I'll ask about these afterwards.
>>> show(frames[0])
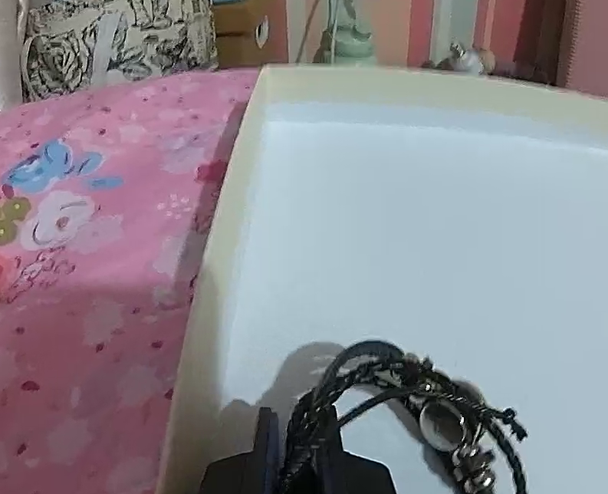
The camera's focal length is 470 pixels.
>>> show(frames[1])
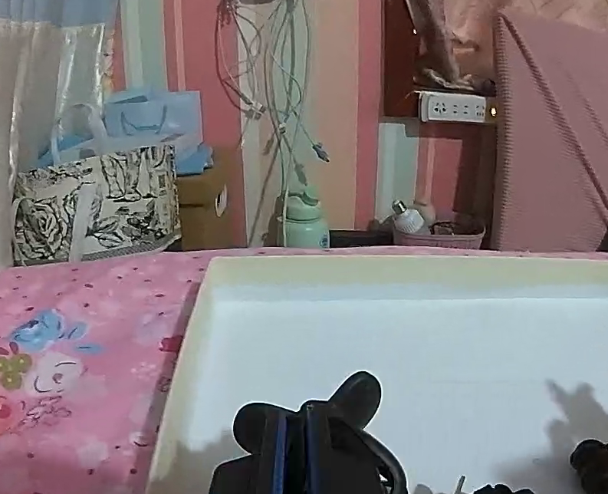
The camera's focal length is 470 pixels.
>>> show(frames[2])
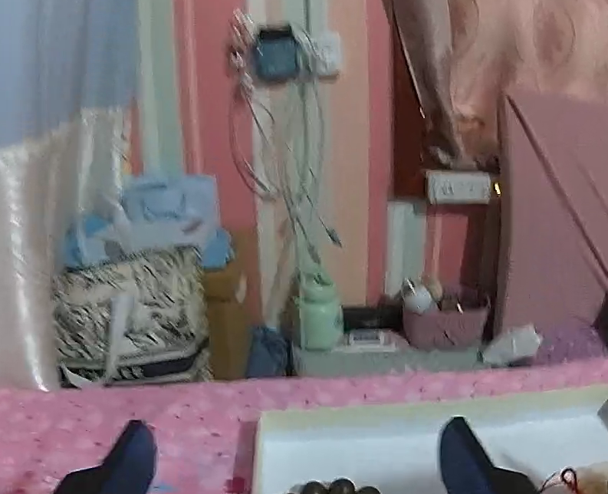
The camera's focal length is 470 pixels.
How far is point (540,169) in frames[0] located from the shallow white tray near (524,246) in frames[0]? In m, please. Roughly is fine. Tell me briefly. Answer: 0.06 m
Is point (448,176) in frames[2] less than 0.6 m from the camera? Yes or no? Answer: no
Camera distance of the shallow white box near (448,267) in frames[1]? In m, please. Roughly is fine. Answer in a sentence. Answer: The shallow white box near (448,267) in frames[1] sits about 0.32 m away.
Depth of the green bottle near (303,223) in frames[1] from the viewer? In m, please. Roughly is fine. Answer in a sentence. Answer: The depth is 0.99 m.
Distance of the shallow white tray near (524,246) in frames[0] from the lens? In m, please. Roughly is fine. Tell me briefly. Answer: Roughly 0.18 m from the viewpoint.
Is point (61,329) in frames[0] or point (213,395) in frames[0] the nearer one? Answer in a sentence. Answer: The nearer one is point (213,395) in frames[0].
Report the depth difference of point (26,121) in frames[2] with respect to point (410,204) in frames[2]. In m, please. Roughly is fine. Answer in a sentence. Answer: That's about -0.61 m.
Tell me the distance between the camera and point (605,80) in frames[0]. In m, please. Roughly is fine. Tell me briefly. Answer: About 0.74 m from the camera.
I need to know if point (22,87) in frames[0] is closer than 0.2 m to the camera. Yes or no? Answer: no
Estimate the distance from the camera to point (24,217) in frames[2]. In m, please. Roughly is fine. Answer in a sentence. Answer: Its depth is about 0.45 m.
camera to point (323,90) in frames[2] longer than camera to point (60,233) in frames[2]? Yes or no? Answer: yes
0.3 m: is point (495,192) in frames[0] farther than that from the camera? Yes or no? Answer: no
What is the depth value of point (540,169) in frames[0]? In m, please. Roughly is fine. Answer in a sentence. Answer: Point (540,169) in frames[0] sits about 0.22 m away.
